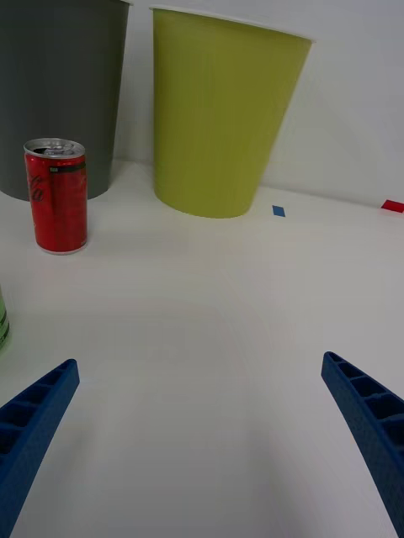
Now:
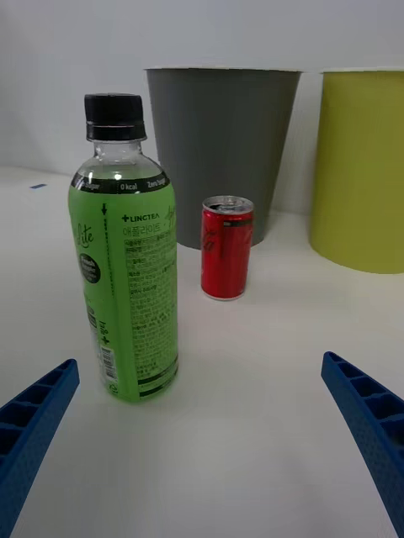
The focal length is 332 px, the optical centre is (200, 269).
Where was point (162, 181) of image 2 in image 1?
out of view
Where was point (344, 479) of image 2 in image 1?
[179, 399]
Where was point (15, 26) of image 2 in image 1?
out of view
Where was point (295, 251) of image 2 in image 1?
[139, 201]
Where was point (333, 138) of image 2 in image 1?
[166, 83]
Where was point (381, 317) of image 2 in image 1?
[215, 257]
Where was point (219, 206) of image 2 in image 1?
[45, 150]
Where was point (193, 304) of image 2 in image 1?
[27, 261]
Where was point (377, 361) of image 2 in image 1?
[210, 295]
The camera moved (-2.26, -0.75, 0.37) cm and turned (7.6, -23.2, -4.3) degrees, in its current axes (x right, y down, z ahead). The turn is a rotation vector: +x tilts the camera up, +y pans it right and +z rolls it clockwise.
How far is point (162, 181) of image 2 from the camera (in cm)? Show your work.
Match in image 1: out of view, so can't triangulate
Depth by eye ≈ 18.6 cm
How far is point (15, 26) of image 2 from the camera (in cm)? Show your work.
Match in image 1: out of view, so can't triangulate
Depth by eye ≈ 70.2 cm
